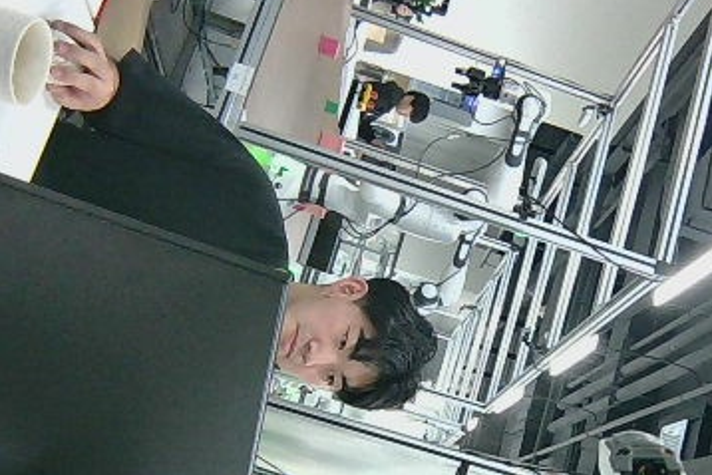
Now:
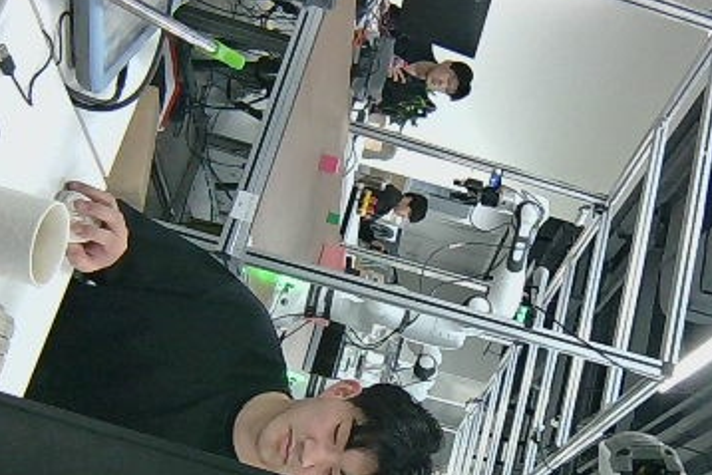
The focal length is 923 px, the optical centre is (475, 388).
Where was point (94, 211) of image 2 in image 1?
[79, 55]
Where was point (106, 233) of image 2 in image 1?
[92, 79]
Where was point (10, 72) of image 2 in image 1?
out of view
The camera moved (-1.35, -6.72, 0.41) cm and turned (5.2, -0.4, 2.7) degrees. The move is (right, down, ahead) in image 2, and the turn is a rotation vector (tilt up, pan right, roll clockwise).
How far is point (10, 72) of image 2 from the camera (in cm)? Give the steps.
Same point in image 1: out of view, so can't triangulate
Depth ≈ 88.7 cm
